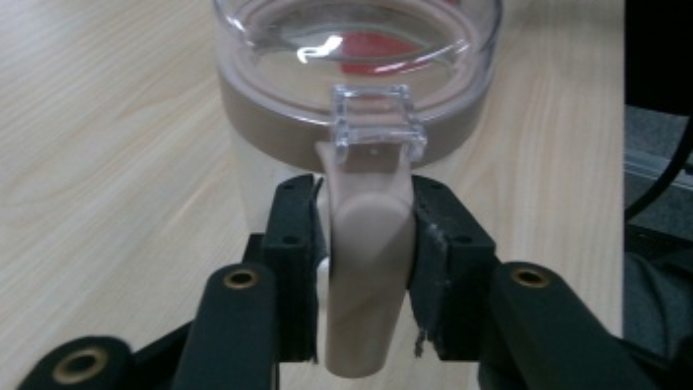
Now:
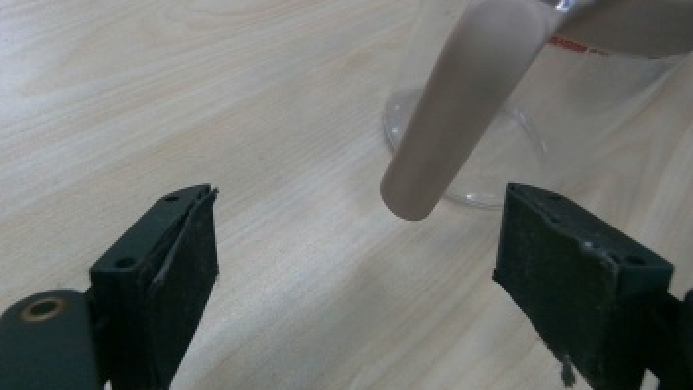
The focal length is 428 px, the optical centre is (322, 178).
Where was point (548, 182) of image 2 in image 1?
hidden
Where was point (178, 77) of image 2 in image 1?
[9, 297]
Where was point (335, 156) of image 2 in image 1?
hidden
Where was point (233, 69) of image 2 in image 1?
[71, 261]
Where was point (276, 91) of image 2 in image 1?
[124, 268]
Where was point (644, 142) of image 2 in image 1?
[489, 172]
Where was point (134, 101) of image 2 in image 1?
out of view
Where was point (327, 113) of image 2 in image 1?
[184, 271]
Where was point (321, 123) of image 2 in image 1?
[180, 285]
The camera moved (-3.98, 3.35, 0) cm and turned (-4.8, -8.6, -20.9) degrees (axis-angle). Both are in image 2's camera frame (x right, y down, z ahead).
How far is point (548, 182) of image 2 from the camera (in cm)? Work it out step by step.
Same point in image 1: hidden, so can't triangulate
Depth ≈ 15.6 cm
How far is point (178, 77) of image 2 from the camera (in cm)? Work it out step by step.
Same point in image 1: (9, 297)
Lens distortion: small
With the camera's turn undone = (9, 297) rotated by (4.8, 8.6, 20.9) degrees = (87, 155)
Disparity in x = 87 − 178 = -91 px
Pixels from centre = 87 − 322 = -235 px
Depth = (focal length × move right − pixels from centre × move ahead) / disparity = (428 × (-3.98) − (-235) × 0) / (-91) = (-1703.44 − 0) / (-91) = -1703.44 / (-91) = 18.7 cm
